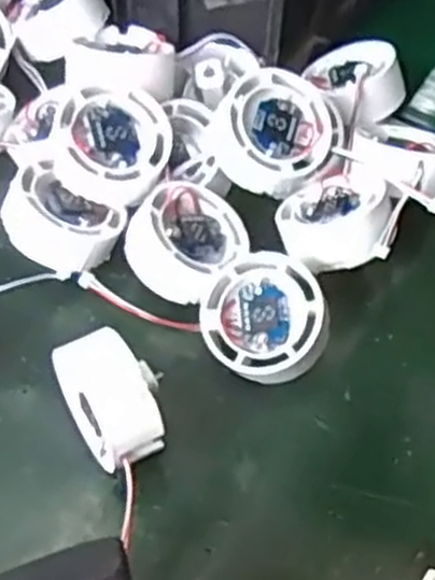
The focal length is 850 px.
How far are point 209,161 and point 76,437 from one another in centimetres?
15.1

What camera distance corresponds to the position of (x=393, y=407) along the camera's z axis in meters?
0.37

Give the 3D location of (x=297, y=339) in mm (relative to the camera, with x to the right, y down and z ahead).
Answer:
(35, 22, 368)

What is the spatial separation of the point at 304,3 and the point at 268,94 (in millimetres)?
102

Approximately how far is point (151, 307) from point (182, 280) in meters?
0.04

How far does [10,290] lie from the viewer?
401mm

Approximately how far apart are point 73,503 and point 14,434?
4.1 cm

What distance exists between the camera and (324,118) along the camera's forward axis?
427 millimetres

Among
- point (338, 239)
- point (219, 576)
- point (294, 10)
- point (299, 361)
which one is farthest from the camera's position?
point (294, 10)

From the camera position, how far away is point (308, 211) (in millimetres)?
422

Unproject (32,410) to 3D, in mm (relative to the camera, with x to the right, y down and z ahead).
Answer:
(-80, 53, 373)

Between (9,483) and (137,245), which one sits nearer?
(9,483)

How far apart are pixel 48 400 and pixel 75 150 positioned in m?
0.12

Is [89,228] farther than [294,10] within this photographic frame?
No

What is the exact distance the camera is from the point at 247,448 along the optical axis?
1.189 feet

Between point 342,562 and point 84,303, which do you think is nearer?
point 342,562

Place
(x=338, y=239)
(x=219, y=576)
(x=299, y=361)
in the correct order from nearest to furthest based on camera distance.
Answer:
1. (x=219, y=576)
2. (x=299, y=361)
3. (x=338, y=239)

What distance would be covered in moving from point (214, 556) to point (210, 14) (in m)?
0.30

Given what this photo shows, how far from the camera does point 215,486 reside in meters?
0.35

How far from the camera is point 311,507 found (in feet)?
1.13

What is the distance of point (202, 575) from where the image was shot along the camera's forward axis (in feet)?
1.08

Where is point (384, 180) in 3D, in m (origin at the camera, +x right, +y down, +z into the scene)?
(0.079, -0.052, 0.409)

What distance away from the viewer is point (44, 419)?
37.1 cm
